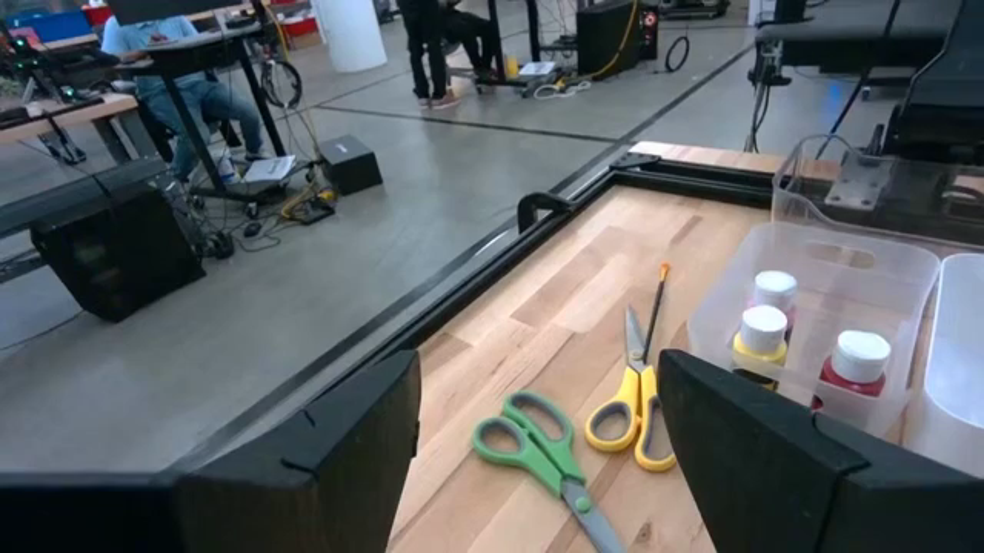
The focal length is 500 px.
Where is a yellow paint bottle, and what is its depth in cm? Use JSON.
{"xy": [760, 347], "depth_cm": 33.7}
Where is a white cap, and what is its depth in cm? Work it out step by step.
Pixel: (863, 351)
Endpoints: (852, 382), (868, 332)
Span in pixels = sqrt((868 - 852)**2 + (382 - 332)**2) = 52 px
Actual span ~ 3.3 cm
Depth = focal length * actual span / span in pixels = 500 * 3.3 / 52 = 31.7 cm
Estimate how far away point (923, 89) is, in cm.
49.6
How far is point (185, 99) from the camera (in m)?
2.920
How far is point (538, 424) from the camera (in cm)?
41.7
